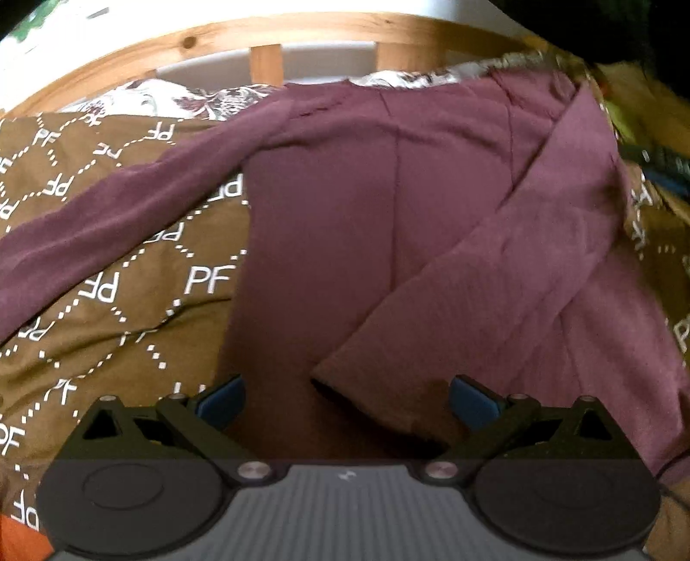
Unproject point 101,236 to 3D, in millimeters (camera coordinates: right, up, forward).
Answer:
(-200, 51, 200)

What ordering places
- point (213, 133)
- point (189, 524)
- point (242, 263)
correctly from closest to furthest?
point (189, 524) → point (242, 263) → point (213, 133)

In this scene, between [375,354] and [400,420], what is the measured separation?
0.129ft

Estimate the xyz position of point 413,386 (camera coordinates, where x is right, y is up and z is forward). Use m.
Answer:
(0.035, -0.046, 0.161)

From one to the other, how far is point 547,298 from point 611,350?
0.210 feet

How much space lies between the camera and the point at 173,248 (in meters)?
0.222

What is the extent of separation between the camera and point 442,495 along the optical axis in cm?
5.0

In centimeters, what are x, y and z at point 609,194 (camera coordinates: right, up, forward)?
(25.9, 10.3, 22.5)

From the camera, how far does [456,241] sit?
226 mm

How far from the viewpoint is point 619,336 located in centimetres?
16.8

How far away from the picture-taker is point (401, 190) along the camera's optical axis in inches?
9.74

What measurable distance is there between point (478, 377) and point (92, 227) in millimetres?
307

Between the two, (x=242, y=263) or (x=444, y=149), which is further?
(x=444, y=149)

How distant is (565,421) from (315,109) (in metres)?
0.336

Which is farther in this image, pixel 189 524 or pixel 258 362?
pixel 258 362

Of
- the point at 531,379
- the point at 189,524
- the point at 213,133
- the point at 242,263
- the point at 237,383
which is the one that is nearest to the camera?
the point at 189,524

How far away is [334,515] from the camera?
0.046 metres

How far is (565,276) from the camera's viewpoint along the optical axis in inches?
8.01

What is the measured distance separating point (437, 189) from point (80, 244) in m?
0.302

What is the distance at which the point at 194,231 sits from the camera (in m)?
0.237

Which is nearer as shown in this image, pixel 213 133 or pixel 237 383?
pixel 237 383

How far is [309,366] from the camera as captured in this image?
17.2 cm

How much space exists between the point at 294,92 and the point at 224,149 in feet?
0.466
